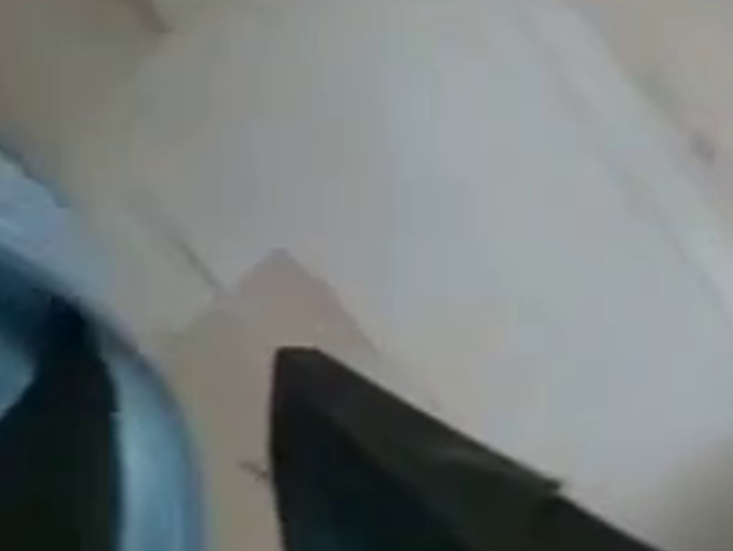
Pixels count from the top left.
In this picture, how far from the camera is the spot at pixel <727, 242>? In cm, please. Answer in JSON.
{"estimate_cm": 17.2}

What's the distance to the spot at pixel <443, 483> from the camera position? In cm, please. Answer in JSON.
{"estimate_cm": 8.1}

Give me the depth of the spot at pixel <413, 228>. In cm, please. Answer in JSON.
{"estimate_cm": 15.1}

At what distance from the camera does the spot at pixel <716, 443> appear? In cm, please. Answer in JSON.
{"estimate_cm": 19.2}

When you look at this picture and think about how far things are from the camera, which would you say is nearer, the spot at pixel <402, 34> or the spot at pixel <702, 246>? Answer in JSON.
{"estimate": "spot at pixel <402, 34>"}

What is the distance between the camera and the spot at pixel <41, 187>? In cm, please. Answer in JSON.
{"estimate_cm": 12.6}

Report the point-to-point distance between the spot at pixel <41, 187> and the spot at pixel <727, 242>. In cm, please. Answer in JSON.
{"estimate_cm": 9.4}

